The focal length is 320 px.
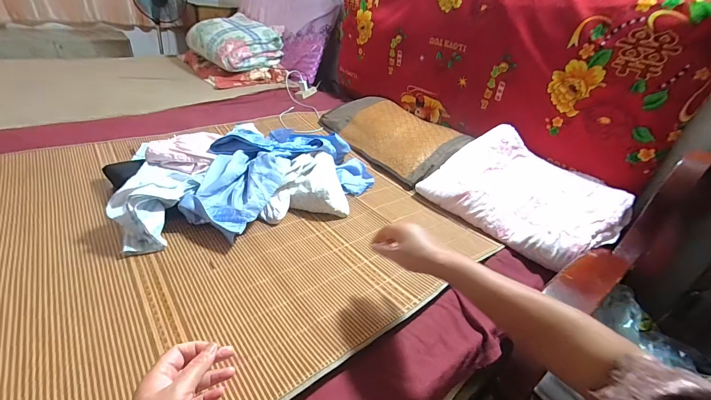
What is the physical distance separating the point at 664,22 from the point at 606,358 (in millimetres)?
847

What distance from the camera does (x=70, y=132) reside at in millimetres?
1185

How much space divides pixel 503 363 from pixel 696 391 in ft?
1.111

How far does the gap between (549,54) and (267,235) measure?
915 millimetres

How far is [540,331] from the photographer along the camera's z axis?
1.184 feet

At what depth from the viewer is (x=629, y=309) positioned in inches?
28.64

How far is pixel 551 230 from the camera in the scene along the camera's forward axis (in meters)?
0.726

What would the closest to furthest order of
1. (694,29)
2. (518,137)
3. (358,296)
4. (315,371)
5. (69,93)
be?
1. (315,371)
2. (358,296)
3. (694,29)
4. (518,137)
5. (69,93)

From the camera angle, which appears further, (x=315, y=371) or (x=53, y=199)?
(x=53, y=199)

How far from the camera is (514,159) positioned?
98.2 cm

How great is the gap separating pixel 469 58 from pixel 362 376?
3.414ft

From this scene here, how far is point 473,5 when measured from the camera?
1048 millimetres

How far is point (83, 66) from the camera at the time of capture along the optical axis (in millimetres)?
1710

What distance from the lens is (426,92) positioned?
127.4 cm

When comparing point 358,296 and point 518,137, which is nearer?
point 358,296

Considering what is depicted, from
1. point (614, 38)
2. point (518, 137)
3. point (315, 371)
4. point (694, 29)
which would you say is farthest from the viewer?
point (518, 137)

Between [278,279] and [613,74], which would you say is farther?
[613,74]

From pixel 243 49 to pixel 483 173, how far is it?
136.9cm

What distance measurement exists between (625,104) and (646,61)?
99 millimetres

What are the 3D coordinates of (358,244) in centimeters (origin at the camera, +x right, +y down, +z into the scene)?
(0.7, 10.3, 74.3)

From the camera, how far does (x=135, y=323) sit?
53.0 centimetres

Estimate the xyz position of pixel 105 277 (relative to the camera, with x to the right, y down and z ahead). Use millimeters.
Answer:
(-459, 142, 590)

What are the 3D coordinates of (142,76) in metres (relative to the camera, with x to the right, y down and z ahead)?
(-1.124, -0.655, 1.695)
